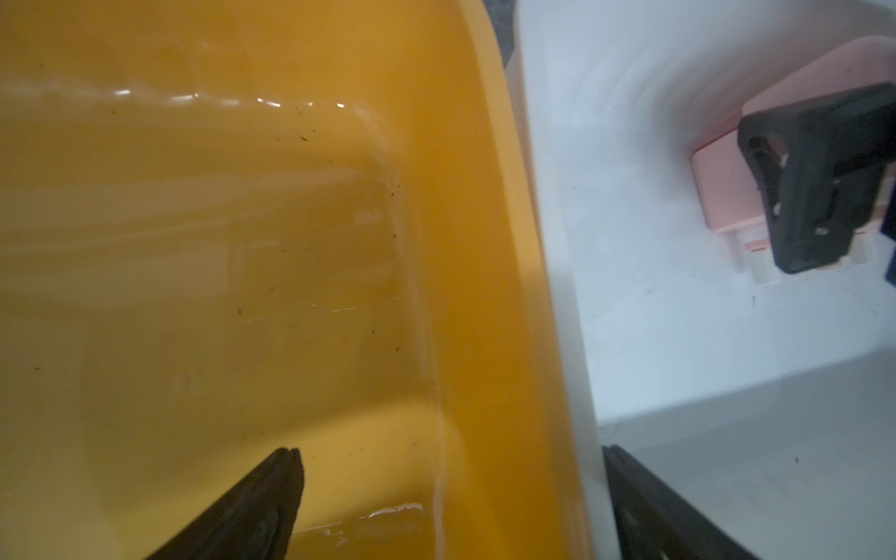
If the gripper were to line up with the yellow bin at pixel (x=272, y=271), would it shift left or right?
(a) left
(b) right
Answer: a
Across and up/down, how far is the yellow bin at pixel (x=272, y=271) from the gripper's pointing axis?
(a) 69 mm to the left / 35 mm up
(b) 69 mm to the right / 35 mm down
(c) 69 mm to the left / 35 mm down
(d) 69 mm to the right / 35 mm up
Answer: a
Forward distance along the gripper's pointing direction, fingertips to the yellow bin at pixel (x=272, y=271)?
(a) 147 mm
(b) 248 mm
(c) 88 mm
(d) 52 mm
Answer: d
